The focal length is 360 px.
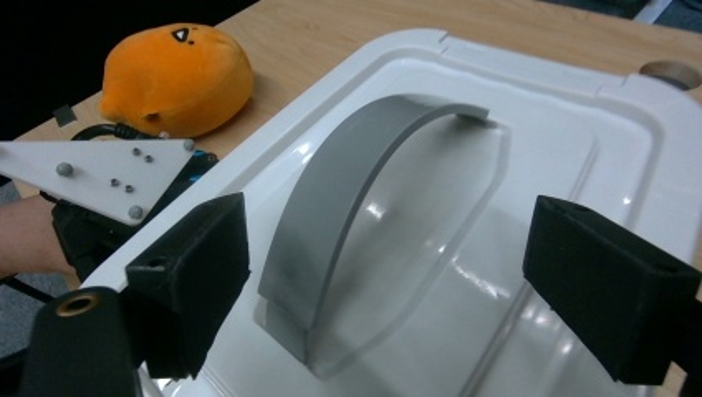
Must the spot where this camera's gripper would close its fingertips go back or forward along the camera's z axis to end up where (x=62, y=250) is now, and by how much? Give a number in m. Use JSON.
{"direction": "forward", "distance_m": 0.104}

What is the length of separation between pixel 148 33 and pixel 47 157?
0.219 m

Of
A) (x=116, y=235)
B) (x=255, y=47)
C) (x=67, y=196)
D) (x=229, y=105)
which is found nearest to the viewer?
(x=67, y=196)

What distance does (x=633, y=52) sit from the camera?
0.376 meters

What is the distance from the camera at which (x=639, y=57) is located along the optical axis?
370 mm

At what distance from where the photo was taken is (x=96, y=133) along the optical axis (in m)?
0.207

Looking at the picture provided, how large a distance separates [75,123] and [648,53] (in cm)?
65.5

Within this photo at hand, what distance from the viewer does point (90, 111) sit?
45.2 centimetres

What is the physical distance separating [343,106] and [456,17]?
32.4 centimetres

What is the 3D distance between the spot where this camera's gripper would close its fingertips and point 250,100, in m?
0.355

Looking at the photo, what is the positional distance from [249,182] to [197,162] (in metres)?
0.086

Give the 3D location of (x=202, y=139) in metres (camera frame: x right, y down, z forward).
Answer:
(-0.160, -0.063, 0.389)

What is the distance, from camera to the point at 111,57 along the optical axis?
33.8 centimetres

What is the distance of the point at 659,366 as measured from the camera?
2.63 inches

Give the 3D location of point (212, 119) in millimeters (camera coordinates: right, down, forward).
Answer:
(-141, -80, 368)

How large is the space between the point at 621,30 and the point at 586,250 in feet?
1.502

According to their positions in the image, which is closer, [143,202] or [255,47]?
[143,202]

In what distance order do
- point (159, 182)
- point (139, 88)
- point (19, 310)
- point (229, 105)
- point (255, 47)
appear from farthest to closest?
point (19, 310), point (255, 47), point (229, 105), point (139, 88), point (159, 182)

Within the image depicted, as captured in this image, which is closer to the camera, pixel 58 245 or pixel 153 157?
pixel 153 157

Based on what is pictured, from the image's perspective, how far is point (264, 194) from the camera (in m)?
0.203

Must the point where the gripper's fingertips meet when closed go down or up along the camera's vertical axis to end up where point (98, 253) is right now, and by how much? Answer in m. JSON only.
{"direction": "down", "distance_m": 0.027}

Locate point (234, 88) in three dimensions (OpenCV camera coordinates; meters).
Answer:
(-0.118, -0.112, 0.365)

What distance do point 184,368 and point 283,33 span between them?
51.4 centimetres

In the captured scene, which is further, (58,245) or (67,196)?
(58,245)

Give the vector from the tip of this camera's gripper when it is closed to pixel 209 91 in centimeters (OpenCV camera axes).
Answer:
(-14.4, -10.9, 23.2)

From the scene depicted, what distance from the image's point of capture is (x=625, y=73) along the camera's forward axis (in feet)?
1.171

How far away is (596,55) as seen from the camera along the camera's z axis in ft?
1.249
